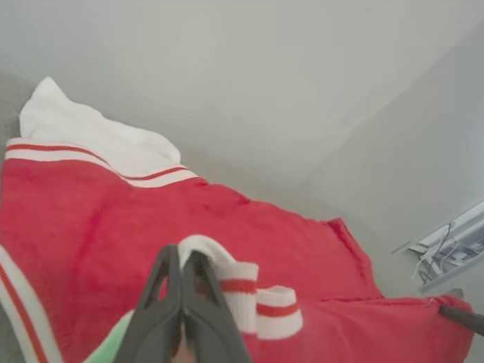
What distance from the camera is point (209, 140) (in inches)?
23.52

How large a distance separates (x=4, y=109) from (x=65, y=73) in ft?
0.73

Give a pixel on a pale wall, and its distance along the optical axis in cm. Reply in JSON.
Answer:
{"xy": [229, 40], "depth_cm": 48.7}

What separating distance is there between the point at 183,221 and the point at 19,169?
11.9 centimetres

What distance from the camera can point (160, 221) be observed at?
0.24m

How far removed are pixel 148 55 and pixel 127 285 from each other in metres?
0.36

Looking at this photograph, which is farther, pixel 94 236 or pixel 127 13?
pixel 127 13

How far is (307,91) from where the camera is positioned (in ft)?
1.99

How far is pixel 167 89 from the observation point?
49.9cm

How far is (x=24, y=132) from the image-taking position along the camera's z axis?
0.706ft

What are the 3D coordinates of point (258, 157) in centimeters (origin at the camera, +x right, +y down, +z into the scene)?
(3.0, -4.5, 67.0)

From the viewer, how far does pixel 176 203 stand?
26.9 centimetres

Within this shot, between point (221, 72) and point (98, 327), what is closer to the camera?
point (98, 327)

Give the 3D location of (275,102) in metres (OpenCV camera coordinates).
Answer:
(0.053, -0.128, 0.595)

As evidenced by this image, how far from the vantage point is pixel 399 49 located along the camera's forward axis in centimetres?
61.7

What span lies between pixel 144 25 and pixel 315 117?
34.8 cm

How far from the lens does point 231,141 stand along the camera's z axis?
0.62 meters

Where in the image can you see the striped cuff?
(253,299)

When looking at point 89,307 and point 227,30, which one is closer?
point 89,307
